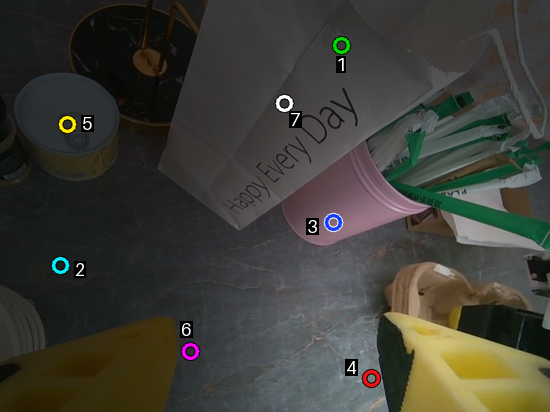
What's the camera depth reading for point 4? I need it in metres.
~0.390 metres
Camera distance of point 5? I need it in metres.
~0.274 metres
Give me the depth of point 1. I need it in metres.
~0.157 metres
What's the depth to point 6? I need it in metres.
~0.318 metres
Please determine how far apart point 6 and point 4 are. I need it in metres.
~0.216 metres
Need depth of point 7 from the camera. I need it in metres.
~0.199 metres
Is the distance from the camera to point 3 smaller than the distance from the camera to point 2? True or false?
false
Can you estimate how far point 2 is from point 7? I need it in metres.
~0.242 metres
